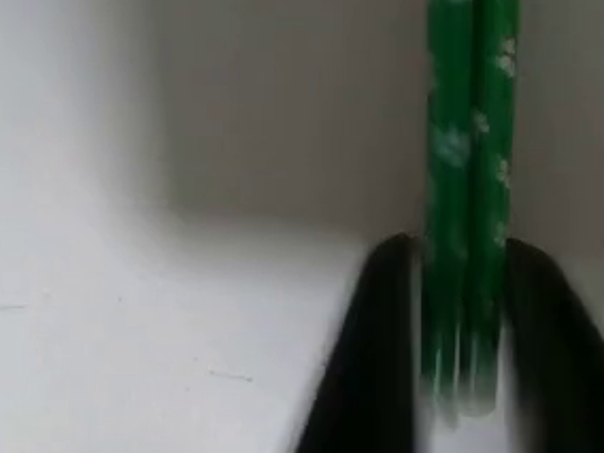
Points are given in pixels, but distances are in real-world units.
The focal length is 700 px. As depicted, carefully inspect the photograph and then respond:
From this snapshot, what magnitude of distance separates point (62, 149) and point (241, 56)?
3.9 cm

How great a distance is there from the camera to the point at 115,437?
0.17 m

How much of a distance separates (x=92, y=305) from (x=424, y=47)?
8.5cm

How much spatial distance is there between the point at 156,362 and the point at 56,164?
0.04 meters

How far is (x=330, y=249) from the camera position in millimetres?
134

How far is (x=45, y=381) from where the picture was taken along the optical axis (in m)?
0.16

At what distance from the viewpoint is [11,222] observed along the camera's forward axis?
147 mm

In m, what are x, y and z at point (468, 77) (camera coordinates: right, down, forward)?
(0.026, -0.023, 0.107)

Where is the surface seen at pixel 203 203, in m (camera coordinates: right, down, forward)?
(-0.018, -0.004, 0.136)

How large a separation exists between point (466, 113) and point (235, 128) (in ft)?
0.14

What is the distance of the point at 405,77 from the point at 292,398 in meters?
0.07

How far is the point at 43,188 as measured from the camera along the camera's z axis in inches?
5.58

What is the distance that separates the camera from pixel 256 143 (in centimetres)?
12.9

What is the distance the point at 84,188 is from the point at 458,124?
0.07m

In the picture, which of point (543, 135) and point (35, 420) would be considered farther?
point (35, 420)

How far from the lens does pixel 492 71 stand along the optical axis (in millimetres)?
106

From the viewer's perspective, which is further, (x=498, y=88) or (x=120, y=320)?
(x=120, y=320)

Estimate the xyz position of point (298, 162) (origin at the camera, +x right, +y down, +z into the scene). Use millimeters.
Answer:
(0, -11, 129)

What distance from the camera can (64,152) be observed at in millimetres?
138

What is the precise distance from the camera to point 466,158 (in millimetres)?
110

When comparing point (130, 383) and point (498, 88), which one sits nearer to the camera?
point (498, 88)
